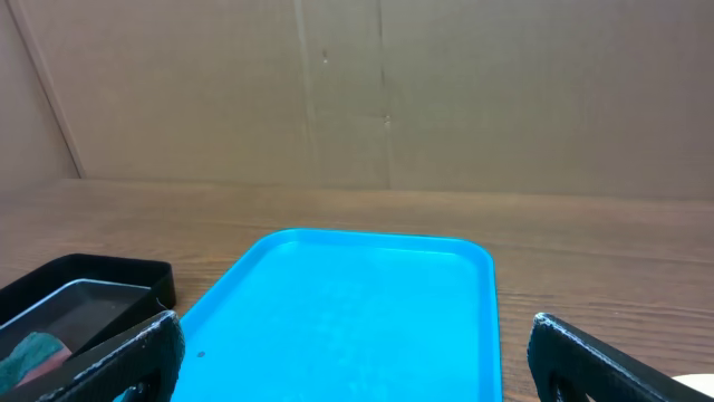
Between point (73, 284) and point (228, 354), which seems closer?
point (228, 354)

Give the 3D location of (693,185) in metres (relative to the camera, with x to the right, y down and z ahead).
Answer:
(0.471, -0.019, 0.497)

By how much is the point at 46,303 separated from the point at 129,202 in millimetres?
329

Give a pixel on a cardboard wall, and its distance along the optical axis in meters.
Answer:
(357, 91), 0.605 meters

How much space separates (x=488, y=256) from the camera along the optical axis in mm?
399

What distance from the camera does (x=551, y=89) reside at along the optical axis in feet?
1.671

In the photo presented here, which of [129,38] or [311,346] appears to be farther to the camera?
[129,38]

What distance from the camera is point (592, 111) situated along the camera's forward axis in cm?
50.2

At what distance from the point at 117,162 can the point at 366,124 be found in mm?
635

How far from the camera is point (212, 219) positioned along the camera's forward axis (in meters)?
0.614

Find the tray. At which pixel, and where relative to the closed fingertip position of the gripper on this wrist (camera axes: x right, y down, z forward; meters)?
(357,313), offset (0.004, 0.080, 0.271)

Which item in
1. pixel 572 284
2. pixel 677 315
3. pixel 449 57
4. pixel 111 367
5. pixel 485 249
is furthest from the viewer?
pixel 449 57

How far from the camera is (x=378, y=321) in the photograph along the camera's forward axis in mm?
352

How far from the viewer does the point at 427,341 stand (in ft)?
1.057

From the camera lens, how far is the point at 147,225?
0.624 metres

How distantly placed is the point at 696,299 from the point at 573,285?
9.9 centimetres

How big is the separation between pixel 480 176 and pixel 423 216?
0.426 ft

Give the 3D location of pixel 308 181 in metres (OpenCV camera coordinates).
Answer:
(-0.088, -0.035, 0.705)

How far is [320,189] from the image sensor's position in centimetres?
68.8
